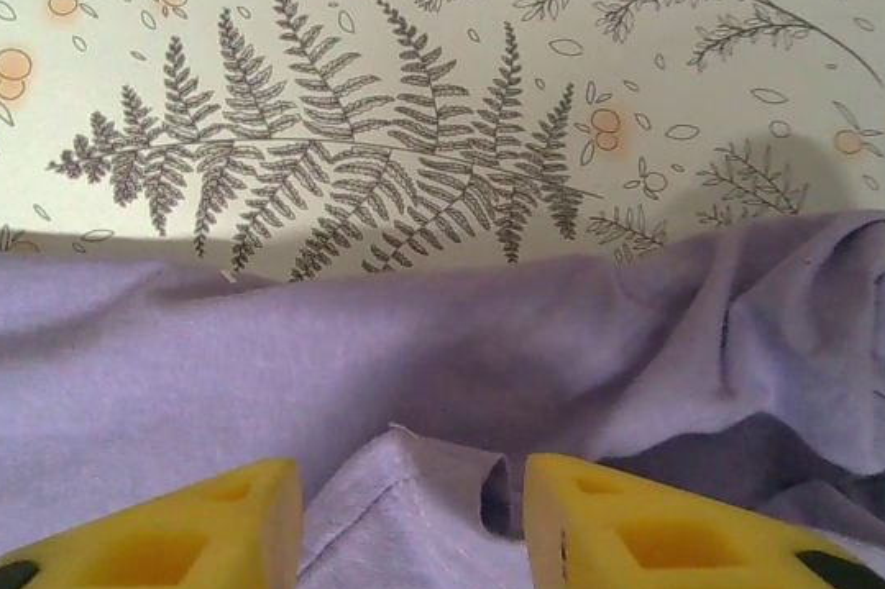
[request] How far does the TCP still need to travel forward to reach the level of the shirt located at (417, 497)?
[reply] 1.3 in
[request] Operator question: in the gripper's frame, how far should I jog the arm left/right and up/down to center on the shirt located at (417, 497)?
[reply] 0.1 in to the right; 1.4 in down
